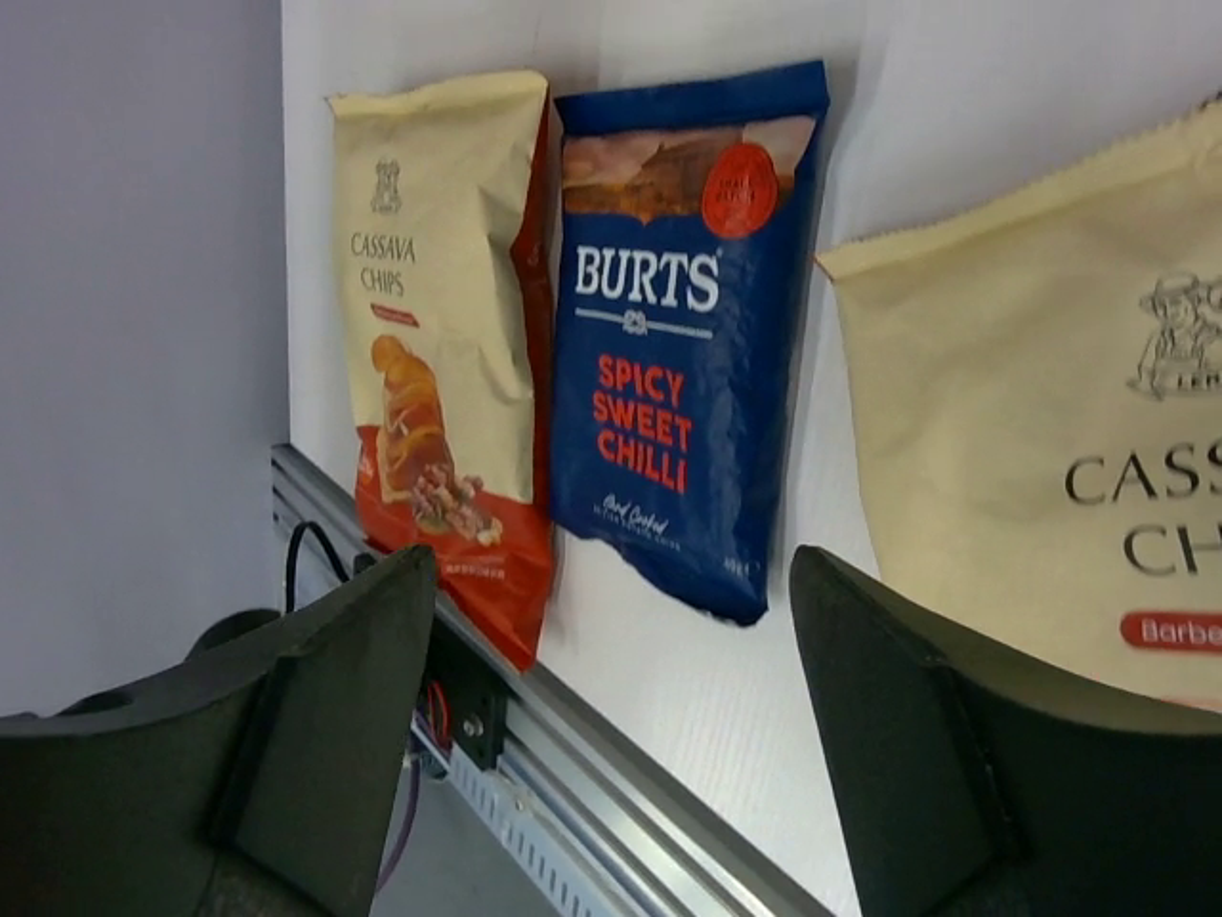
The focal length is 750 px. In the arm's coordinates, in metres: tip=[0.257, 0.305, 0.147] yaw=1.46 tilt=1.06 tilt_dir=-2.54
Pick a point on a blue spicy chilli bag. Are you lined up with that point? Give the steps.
Blue spicy chilli bag: at (690, 176)
Going straight down, the gripper lands at: (892, 494)
Offset right in the image ≈ -0.079 m
Offset up in the image ≈ 0.102 m
Image right, in the arm's axes = (cos(yaw), sin(yaw)) = (cos(1.46), sin(1.46)) = (0.111, 0.994)
Image up, in the arm's axes = (-sin(yaw), cos(yaw)) = (-0.994, 0.111)
Move = offset right * image right + offset up * image up = -0.079 * (0.111, 0.994) + 0.102 * (-0.994, 0.111) = (-0.110, -0.067) m
Target = tip + move = (0.257, 0.305) + (-0.110, -0.067) = (0.147, 0.238) m
Length of the move = sqrt((-0.110)^2 + (-0.067)^2) = 0.129 m
Lined up (within 0.02 m)? 0.129 >= 0.02, so no
